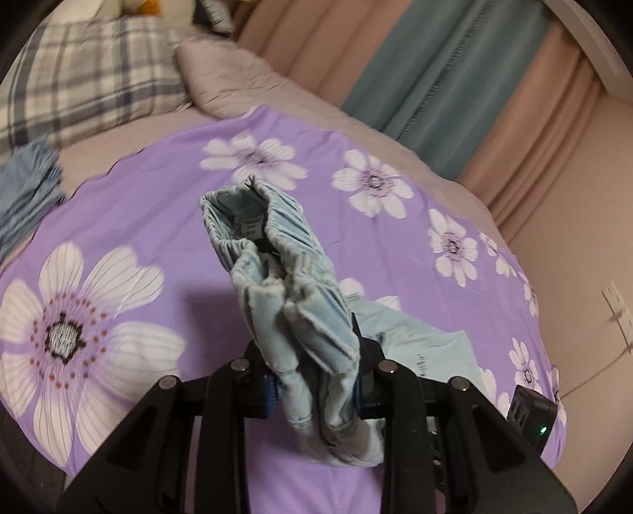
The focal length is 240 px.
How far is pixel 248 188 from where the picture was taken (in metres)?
0.106

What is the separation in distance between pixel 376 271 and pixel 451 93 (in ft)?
4.194

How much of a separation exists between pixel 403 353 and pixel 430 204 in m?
0.516

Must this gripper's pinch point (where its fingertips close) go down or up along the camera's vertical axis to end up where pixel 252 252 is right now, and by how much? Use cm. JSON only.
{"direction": "up", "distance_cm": 3.7}

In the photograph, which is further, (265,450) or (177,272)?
(177,272)

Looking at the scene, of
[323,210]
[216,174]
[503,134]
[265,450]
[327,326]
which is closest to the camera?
[327,326]

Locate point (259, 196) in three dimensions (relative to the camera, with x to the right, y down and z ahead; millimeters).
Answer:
(-26, -28, 105)

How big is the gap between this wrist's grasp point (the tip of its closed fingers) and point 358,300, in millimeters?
189

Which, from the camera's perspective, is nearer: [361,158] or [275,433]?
[275,433]

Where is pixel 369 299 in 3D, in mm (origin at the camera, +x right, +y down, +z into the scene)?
(77, 62, 356)

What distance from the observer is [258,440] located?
0.158 metres

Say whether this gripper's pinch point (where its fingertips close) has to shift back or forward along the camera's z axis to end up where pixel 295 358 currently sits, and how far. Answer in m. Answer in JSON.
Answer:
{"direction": "back", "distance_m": 0.053}

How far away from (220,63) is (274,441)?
3.066 ft

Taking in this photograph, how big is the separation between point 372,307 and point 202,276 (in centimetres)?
21.4

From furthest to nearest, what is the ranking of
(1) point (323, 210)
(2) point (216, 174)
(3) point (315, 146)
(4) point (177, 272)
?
(3) point (315, 146) → (1) point (323, 210) → (2) point (216, 174) → (4) point (177, 272)

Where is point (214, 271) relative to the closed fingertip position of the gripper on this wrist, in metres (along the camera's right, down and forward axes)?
(-0.119, -0.019, 0.132)

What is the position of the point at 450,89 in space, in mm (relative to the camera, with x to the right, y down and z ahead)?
(742, -944, 958)

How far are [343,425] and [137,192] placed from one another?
1.237 feet

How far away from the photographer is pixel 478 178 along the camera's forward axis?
124.0 cm

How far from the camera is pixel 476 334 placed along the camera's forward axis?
1.427 feet

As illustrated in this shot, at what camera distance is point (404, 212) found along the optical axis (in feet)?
1.995

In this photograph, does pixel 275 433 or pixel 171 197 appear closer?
pixel 275 433

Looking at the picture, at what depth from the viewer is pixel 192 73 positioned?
498mm

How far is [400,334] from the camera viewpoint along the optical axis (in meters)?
0.309

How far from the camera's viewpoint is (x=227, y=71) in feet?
1.934

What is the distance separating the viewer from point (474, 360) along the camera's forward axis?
0.329 metres

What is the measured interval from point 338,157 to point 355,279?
39.4cm
